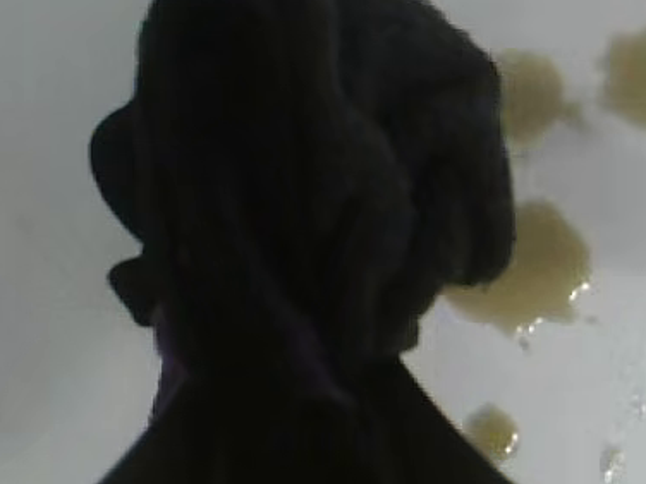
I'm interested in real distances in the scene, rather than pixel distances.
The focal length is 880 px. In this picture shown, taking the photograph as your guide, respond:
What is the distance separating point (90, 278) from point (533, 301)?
3.56 inches

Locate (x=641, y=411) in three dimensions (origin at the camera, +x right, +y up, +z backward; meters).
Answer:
(0.060, -0.031, -0.173)

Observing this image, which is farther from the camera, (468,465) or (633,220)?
(633,220)

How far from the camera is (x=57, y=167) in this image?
0.184m

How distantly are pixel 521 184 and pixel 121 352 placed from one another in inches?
3.50

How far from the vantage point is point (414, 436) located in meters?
0.091

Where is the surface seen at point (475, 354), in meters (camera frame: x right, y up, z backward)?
(0.029, -0.022, -0.177)

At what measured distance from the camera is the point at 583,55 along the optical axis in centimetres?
16.7

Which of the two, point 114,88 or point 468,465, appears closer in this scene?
point 468,465

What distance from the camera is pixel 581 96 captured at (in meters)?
0.168

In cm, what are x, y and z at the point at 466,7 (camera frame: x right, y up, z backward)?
(2.8, 4.5, -16.9)

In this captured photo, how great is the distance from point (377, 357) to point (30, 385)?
10.9 centimetres

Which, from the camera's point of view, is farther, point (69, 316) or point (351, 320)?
point (69, 316)

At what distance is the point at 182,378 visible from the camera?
0.328 ft

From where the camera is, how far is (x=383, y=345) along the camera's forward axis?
10.9cm

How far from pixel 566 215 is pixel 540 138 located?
1.5cm

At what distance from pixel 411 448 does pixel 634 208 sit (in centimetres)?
9.9

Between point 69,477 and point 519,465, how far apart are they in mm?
93

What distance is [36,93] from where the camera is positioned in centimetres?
18.3

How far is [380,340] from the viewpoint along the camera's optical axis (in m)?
0.108

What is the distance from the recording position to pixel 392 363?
10.8 cm
